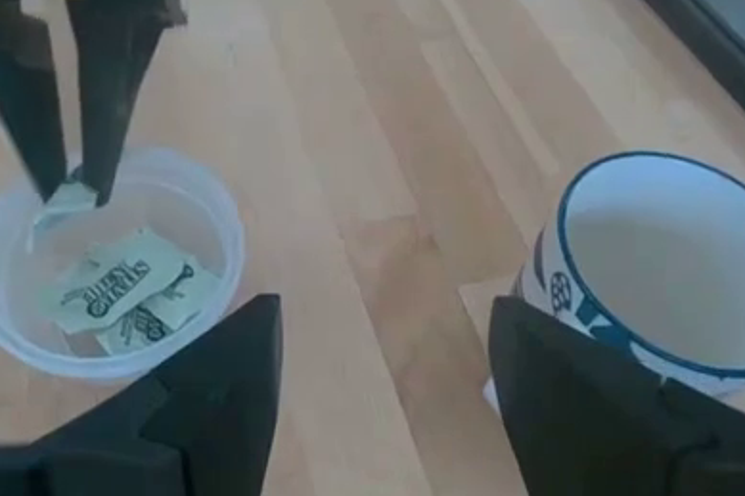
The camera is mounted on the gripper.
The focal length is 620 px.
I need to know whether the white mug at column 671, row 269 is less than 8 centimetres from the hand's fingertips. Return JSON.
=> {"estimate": false}
